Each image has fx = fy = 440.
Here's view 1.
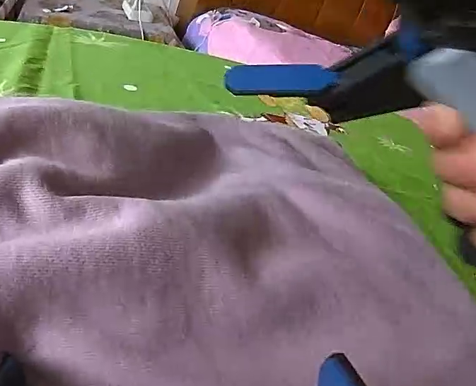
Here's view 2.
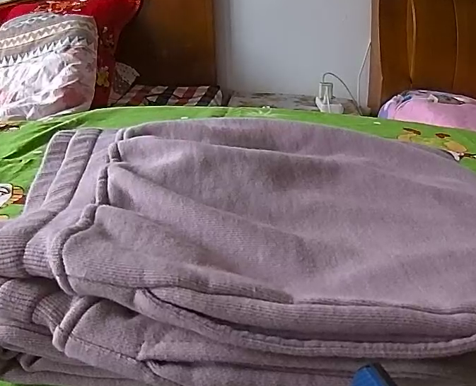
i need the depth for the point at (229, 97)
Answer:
Approx. 1.64m.
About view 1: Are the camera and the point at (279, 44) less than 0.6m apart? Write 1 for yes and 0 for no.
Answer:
0
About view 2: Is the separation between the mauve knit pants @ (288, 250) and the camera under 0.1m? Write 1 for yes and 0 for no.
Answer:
0
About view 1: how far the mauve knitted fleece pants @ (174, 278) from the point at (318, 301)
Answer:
Approx. 0.06m.
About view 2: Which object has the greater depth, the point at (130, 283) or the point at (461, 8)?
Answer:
The point at (461, 8).
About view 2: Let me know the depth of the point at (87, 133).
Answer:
Approx. 0.29m.
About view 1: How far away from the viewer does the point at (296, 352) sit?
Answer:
Approx. 0.14m.
